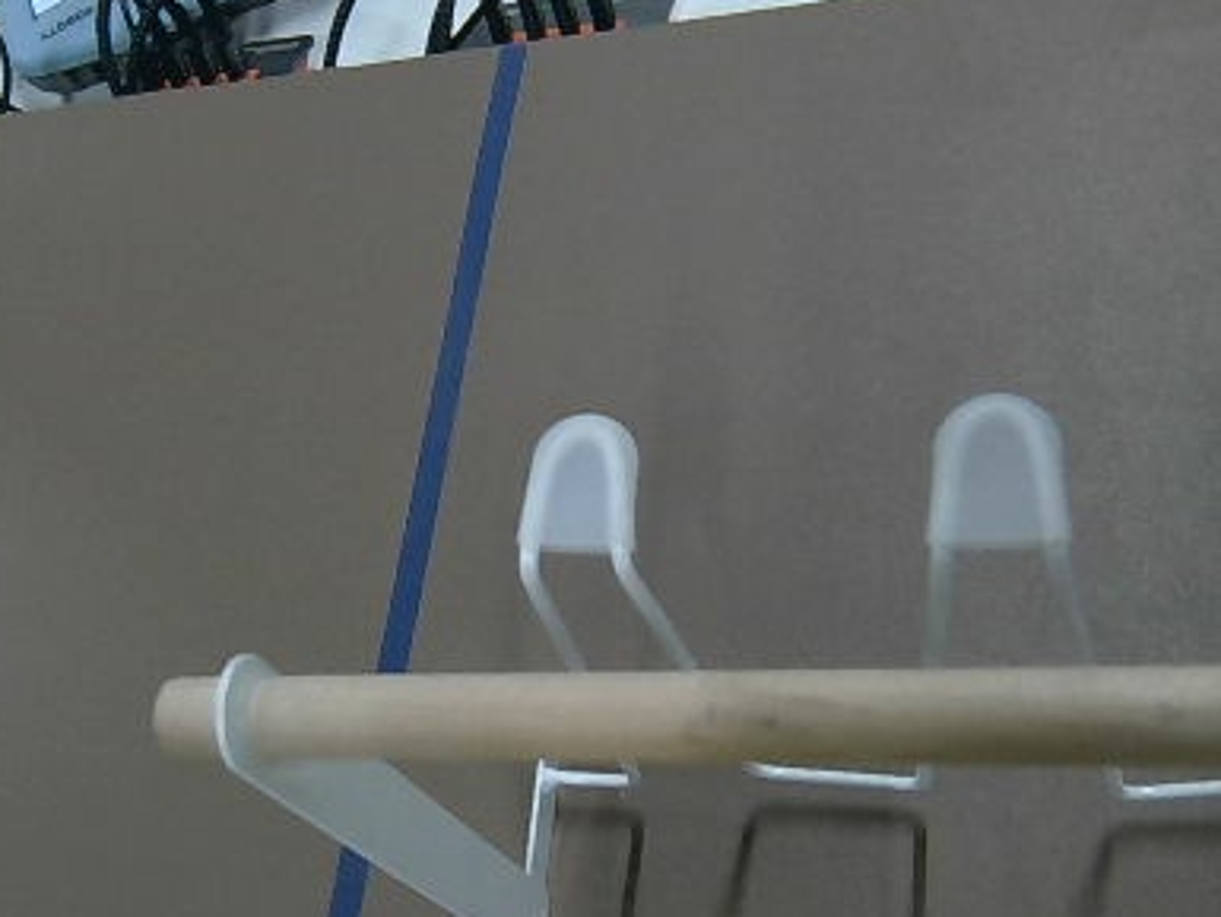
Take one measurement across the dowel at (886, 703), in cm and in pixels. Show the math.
Real size ≈ 1.3 cm
Edges: (886, 671), (886, 763)
Apparent size = 763 - 671 = 92 px
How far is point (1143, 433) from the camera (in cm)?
38.8
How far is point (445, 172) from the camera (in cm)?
50.2
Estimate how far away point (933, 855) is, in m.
0.359
